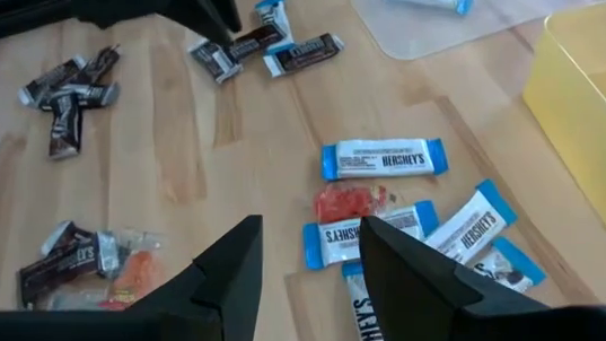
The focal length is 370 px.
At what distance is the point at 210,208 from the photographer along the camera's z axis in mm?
290

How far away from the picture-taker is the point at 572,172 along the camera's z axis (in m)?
0.27

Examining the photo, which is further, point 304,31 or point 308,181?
point 304,31

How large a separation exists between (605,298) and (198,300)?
26.4 centimetres

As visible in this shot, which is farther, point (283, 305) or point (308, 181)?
point (308, 181)

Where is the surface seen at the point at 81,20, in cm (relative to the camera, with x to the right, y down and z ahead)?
(-14.8, -10.0, 23.8)

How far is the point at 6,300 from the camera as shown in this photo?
267mm

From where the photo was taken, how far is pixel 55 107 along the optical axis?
0.36 m

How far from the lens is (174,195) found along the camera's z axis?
11.81 inches

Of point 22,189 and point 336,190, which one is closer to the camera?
point 336,190

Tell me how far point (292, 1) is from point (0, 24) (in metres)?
0.38

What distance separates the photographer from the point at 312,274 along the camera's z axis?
25.3 centimetres

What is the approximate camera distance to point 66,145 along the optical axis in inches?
13.08

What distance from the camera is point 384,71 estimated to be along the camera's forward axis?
0.34m

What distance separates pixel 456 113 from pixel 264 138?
0.530 feet

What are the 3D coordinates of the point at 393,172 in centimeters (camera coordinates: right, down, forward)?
(6.7, 0.1, 27.8)

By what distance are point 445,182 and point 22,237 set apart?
1.135ft
